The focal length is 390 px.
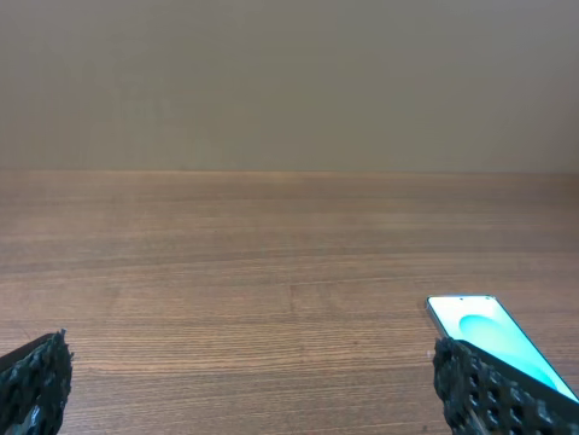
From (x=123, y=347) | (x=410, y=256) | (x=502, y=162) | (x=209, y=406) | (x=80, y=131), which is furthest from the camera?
(x=502, y=162)

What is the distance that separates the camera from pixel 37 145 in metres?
0.56

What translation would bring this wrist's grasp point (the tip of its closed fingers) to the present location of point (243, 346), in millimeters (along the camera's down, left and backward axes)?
(71, 31, -224)

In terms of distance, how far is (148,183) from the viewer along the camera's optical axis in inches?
22.32

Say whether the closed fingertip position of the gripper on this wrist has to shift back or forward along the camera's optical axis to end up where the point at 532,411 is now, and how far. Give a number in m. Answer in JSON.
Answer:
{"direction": "back", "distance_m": 0.025}

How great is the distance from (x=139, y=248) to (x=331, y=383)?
253mm

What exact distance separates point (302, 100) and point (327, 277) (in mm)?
299

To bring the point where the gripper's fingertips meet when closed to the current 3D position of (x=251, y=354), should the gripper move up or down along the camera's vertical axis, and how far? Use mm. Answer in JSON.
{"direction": "down", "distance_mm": 76}

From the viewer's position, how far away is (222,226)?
47.9 cm

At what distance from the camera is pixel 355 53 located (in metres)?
0.57

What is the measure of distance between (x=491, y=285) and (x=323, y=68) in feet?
1.19

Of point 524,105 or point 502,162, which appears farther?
point 502,162

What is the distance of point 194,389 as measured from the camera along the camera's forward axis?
27.9 centimetres

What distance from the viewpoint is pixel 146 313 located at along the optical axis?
0.34 metres

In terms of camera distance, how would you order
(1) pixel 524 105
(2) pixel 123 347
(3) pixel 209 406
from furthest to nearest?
1. (1) pixel 524 105
2. (2) pixel 123 347
3. (3) pixel 209 406

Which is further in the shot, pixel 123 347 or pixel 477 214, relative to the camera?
pixel 477 214

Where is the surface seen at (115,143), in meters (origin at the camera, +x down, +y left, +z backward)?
(-0.113, 0.266, -0.577)

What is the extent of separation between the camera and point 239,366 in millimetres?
302

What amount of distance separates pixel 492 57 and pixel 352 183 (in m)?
0.28

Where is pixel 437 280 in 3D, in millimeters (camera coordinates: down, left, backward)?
(66, -154, -421)

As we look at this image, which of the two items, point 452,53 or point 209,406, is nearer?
point 209,406

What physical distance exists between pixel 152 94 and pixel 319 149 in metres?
0.27

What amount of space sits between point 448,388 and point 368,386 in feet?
0.71

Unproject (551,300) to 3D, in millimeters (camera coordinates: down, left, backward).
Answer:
(83, -264, -411)

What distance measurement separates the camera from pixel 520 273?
446mm

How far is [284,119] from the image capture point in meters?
0.60

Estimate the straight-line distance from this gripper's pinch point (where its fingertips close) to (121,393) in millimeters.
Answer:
227
